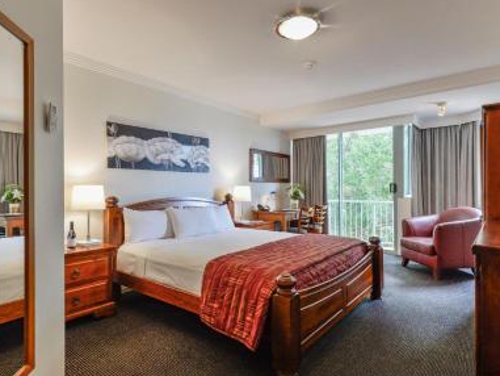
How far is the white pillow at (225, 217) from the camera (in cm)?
411.7
